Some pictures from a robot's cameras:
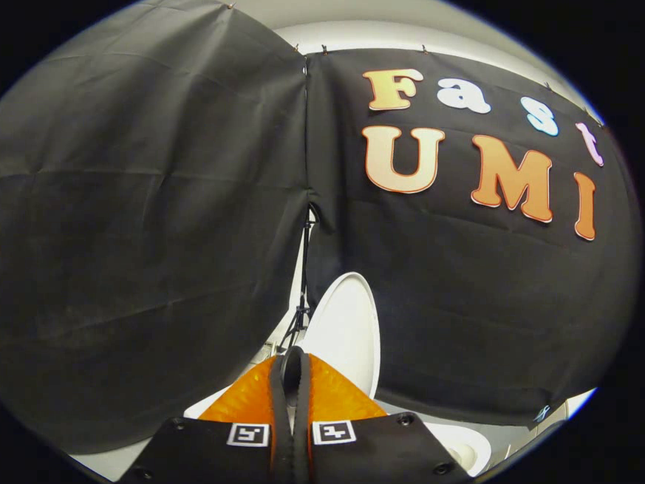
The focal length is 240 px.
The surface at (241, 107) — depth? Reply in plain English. The camera is 66.8 centimetres from the surface at (241, 107).
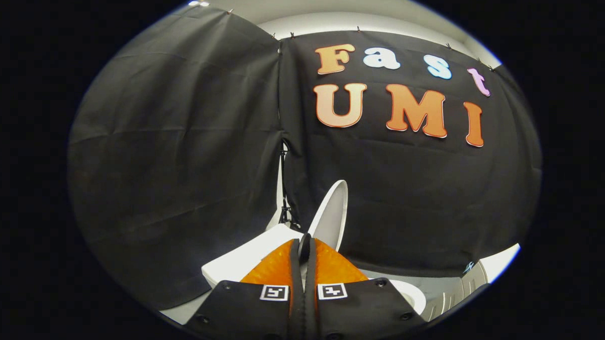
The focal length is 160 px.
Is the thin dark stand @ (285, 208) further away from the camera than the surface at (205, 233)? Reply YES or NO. YES.
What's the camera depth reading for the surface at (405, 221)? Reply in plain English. That's 99.0 centimetres.
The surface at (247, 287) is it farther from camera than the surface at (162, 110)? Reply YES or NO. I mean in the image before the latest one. YES.
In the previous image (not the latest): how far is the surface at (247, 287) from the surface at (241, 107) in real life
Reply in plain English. Straight line: 82.2 centimetres.
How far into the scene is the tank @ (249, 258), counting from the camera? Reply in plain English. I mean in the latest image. 37.6 centimetres, roughly.
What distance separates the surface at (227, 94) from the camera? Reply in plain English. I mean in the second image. Its depth is about 70.2 centimetres.
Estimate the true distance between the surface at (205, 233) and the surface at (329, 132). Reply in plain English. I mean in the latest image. My estimate is 112.1 centimetres.
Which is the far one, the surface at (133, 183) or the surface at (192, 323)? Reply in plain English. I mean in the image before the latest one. The surface at (192, 323) is farther.
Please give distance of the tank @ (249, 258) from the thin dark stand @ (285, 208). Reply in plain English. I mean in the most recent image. Best guess: 117.7 centimetres.
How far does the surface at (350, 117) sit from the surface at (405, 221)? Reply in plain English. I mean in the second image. Straight line: 97.4 centimetres.
